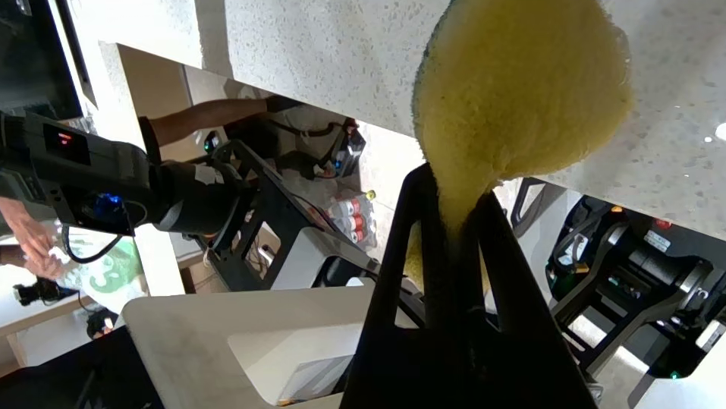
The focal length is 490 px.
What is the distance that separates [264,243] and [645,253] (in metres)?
0.676

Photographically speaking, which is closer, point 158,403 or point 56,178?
point 158,403

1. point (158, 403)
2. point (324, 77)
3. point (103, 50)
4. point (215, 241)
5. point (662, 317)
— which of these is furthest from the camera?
point (103, 50)

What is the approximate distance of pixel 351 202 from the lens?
189.9 centimetres

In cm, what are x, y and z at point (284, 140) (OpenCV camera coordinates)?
(-34.7, -29.0, 222.0)

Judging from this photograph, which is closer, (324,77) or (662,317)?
(324,77)

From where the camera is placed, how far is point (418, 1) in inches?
10.55

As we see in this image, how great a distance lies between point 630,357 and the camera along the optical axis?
98.6cm

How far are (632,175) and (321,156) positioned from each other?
1.848 meters

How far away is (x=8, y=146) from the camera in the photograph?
42.2cm

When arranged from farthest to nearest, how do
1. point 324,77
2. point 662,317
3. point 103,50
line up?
point 103,50
point 662,317
point 324,77

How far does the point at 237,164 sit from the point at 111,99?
73.3cm

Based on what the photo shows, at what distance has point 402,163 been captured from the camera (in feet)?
5.648

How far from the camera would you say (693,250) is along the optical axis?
76.4cm

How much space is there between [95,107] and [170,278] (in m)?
0.485

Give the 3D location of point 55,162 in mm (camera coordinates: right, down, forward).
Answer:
(-273, -38, 452)

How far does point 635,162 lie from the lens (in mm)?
195

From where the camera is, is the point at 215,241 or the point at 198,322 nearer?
the point at 198,322

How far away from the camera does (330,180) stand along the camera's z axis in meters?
1.972

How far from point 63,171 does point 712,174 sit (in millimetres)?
490

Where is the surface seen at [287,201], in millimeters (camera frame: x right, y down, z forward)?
(-84, -4, 561)

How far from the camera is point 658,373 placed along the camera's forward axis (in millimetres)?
893

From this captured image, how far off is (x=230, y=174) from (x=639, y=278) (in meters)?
0.731
